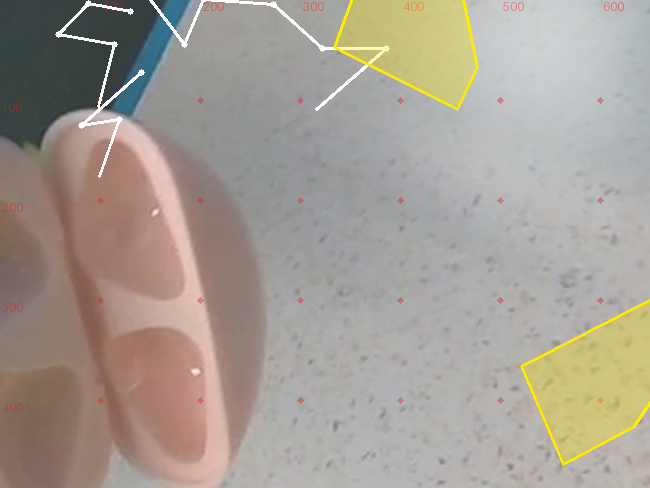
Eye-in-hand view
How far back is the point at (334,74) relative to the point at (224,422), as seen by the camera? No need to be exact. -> 378mm
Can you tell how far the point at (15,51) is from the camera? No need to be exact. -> 723mm
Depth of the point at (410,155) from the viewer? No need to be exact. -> 406mm
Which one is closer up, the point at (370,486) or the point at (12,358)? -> The point at (12,358)
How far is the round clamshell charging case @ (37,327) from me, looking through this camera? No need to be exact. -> 110mm
